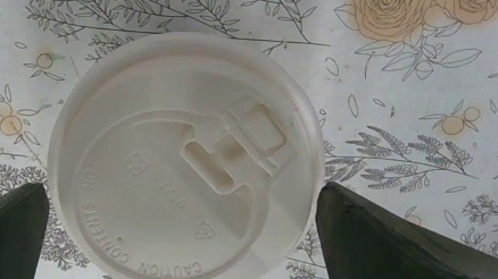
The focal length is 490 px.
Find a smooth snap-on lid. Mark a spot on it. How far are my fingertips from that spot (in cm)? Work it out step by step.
Where the fingertips would meet: pixel (179, 194), depth ~ 14.9 cm
Smooth snap-on lid: pixel (185, 161), depth ~ 14.9 cm
Ahead = object depth - fingertip depth = 14.9 - 14.9 = 0.0 cm
Right of the fingertips ~ 0.2 cm
Down from the fingertips ~ -1.0 cm
Distance = sqrt(ahead**2 + right**2 + down**2) = sqrt(0.0**2 + 0.2**2 + (-1.0)**2) = 1.0 cm
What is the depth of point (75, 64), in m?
0.260
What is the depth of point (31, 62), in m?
0.261
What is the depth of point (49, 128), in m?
0.272
